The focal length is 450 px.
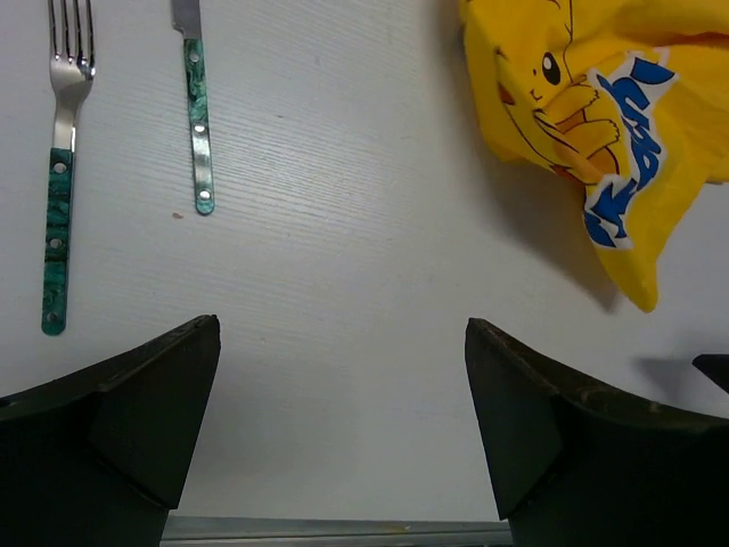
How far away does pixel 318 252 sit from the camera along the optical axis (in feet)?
1.11

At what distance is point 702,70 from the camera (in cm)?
45.0

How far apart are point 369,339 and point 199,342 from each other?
234 millimetres

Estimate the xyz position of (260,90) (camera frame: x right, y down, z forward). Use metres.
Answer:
(-0.068, -0.133, 0.317)

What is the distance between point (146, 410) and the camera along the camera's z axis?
0.328 feet

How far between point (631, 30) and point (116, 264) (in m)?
0.49

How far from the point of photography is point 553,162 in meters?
0.32

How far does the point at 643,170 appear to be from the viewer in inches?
14.74

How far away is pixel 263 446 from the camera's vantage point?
1.096 ft

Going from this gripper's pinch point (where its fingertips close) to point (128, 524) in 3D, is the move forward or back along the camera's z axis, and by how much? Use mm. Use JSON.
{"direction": "back", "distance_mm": 57}

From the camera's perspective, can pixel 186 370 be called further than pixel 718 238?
No

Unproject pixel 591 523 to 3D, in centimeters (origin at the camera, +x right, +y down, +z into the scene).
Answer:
(3.8, 4.0, 7.2)

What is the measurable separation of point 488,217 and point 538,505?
322 millimetres

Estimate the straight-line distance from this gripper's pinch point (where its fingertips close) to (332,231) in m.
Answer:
0.20

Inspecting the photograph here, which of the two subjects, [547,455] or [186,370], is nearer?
[547,455]

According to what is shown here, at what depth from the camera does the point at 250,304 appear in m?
0.33

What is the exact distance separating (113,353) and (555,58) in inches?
17.01

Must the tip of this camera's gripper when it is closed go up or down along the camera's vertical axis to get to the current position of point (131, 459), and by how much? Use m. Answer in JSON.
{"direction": "down", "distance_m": 0.022}

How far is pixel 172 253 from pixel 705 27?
1.742ft

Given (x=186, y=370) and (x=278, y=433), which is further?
(x=278, y=433)

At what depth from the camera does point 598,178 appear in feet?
0.99

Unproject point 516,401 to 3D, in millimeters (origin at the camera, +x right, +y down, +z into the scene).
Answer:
(36, 28, 101)

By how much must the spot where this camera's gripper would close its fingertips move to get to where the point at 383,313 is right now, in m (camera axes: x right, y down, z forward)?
(0.027, 0.012, 0.210)

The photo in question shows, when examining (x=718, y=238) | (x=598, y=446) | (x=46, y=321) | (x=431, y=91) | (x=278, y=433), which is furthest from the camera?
(x=718, y=238)

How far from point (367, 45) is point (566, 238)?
24.7 cm

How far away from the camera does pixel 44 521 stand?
0.234 feet

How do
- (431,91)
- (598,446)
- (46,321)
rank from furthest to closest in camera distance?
(431,91), (46,321), (598,446)
